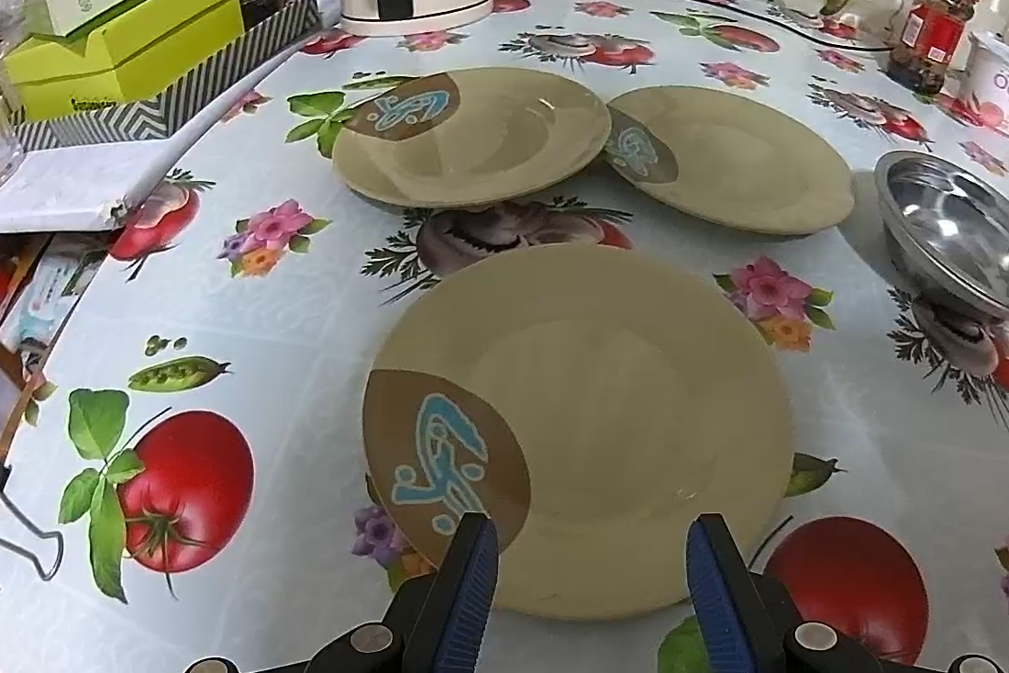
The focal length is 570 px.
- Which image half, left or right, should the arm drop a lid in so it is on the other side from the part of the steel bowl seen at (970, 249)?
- Left.
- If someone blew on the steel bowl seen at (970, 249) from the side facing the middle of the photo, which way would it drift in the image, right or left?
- Right.
